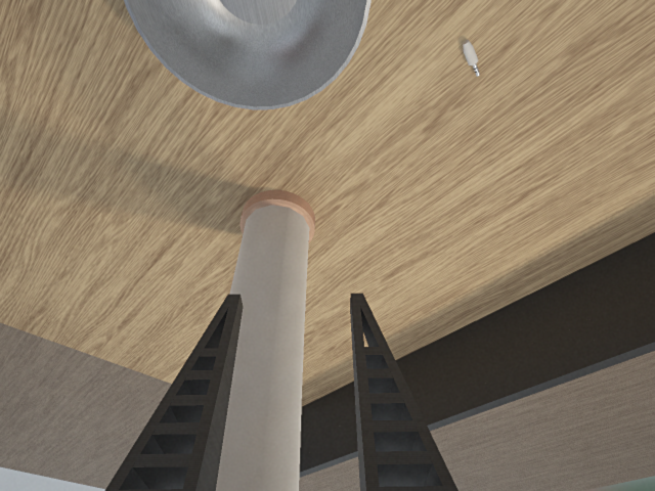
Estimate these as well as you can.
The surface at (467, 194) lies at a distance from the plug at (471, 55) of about 166 millimeters.
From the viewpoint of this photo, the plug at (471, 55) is 374 millimeters away.
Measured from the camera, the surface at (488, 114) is 423 millimeters away.
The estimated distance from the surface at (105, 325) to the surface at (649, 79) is 781 millimeters.
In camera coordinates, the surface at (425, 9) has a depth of 356 millimeters.
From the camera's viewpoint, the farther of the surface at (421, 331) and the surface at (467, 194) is the surface at (421, 331).
